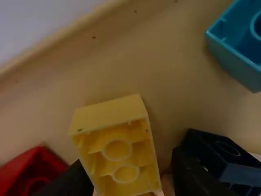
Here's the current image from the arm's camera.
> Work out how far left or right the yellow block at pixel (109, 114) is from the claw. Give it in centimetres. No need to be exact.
left 1 centimetre
